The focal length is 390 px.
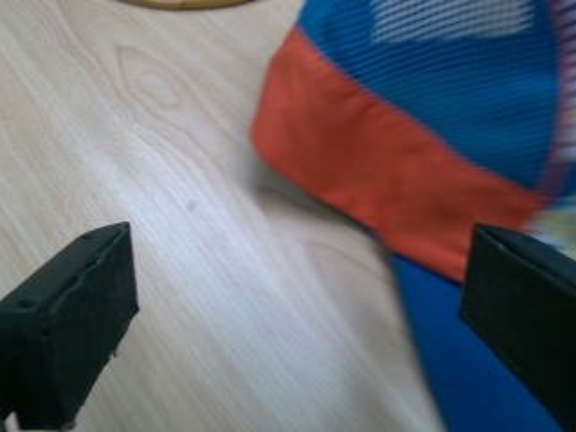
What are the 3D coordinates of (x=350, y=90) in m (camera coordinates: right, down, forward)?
(0.019, -0.038, 0.120)

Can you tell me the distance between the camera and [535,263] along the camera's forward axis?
7.3 cm

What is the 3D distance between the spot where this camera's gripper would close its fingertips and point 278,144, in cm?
3.4

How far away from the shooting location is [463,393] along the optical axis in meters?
0.12

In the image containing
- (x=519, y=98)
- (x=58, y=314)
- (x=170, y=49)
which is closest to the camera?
(x=58, y=314)

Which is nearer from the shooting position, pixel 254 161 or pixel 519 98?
pixel 519 98

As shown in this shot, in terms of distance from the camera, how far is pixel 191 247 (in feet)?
0.44

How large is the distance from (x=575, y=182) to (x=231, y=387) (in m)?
0.11

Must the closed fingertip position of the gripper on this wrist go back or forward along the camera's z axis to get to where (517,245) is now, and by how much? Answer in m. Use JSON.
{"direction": "back", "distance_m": 0.035}

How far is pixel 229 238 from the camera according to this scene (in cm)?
13.9

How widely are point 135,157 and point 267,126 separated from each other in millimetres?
57

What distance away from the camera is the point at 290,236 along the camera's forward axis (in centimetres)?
14.2

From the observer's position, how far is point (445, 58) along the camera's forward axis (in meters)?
0.12

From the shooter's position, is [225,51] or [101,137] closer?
[101,137]

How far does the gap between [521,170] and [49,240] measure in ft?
0.49

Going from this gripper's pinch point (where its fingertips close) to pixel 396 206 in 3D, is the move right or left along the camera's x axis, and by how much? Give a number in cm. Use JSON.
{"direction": "right", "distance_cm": 3.4}

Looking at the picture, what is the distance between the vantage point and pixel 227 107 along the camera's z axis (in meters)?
0.17

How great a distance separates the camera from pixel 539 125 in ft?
0.34

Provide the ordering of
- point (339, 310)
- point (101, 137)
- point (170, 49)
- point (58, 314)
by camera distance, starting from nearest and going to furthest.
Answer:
1. point (58, 314)
2. point (339, 310)
3. point (101, 137)
4. point (170, 49)

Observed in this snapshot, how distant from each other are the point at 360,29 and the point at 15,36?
16.0 centimetres

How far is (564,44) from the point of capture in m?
0.10

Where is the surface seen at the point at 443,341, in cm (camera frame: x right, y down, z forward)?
(4.8, 3.9, 12.4)

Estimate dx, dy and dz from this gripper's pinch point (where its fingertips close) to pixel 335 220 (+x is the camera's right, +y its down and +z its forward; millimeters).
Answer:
(16, -5, 34)

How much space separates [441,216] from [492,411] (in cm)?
5.6

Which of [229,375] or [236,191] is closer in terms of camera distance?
[229,375]

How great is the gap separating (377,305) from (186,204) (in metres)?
0.08

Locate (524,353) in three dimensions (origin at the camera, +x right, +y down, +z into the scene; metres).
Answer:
(0.043, 0.025, 0.074)
